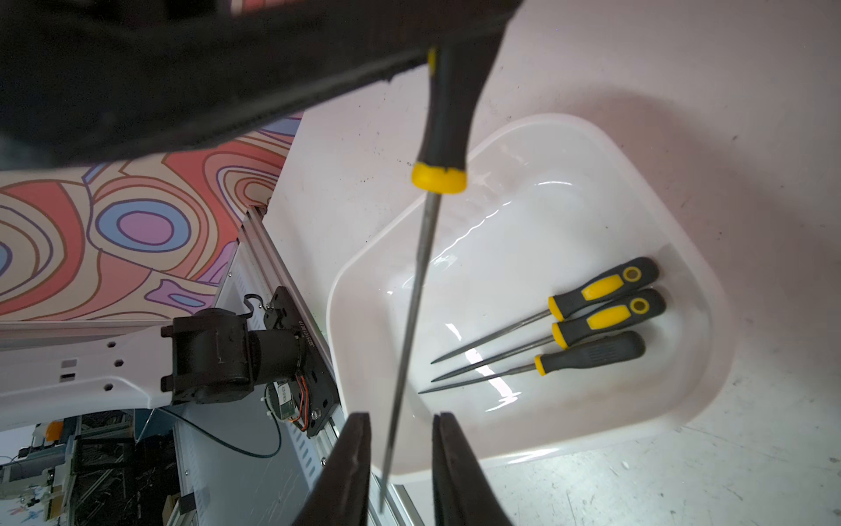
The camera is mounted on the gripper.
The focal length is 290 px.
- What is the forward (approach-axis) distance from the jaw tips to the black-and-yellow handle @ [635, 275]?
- around 91 millimetres
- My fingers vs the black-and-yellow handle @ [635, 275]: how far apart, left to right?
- right: 134 millimetres
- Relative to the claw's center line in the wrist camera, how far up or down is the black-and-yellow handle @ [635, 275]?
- up: 4 millimetres
